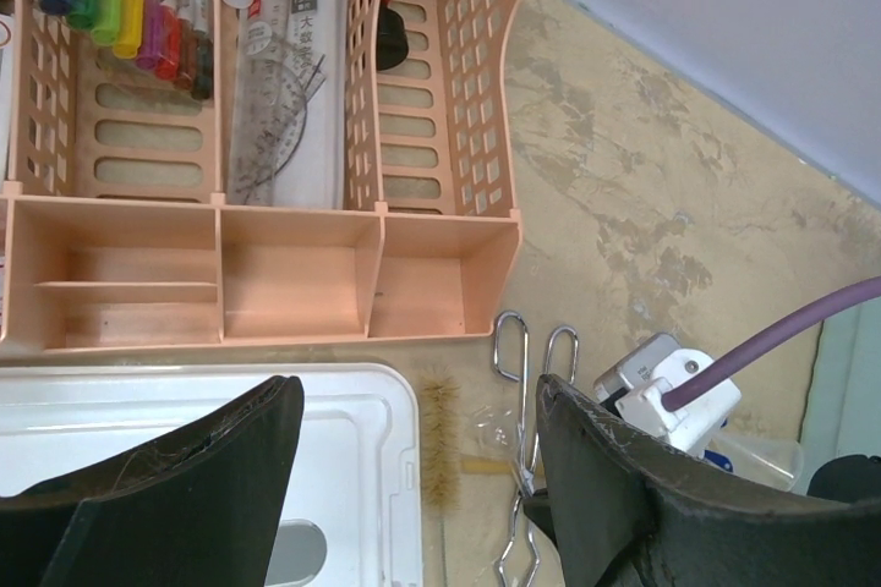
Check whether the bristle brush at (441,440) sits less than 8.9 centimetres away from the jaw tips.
no
